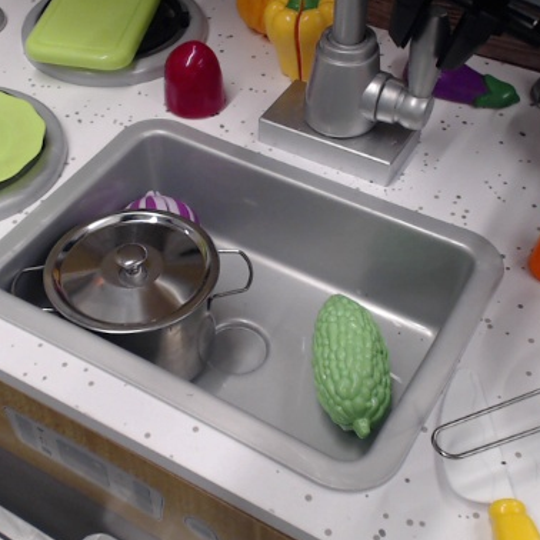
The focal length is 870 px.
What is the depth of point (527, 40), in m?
0.445
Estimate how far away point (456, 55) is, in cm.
46.3
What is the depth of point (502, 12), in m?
0.434
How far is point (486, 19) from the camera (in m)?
0.434
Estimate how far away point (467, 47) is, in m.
0.455
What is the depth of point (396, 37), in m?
0.474
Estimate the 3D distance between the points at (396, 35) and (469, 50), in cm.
4.1
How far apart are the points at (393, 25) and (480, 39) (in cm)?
4.8
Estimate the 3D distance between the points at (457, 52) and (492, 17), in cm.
3.2
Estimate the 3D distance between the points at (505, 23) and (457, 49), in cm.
2.7
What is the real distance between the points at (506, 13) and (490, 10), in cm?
1.1
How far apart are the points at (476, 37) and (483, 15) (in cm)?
1.5
